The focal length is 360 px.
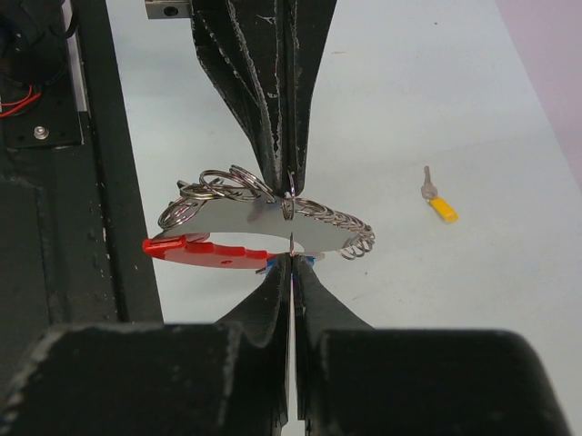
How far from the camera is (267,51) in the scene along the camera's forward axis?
12.5cm

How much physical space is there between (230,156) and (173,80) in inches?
4.91

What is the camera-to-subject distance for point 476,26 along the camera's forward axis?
0.644 m

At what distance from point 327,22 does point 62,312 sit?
0.363 metres

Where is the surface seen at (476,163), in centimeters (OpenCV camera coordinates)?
(28.4, -8.8, 55.4)

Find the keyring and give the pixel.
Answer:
[286, 207]

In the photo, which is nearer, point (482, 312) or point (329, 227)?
point (329, 227)

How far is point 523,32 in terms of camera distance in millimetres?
648

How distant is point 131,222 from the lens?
39.2cm

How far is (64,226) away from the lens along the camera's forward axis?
1.202 feet

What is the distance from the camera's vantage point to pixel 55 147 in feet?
1.264

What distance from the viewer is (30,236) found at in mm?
355

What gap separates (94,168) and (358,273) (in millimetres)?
333

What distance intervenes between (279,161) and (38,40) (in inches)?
13.00

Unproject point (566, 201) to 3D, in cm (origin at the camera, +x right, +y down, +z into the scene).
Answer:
(45.4, -3.1, 58.7)

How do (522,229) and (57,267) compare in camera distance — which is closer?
(57,267)

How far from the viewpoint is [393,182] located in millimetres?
501

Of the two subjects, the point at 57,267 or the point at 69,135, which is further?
the point at 69,135
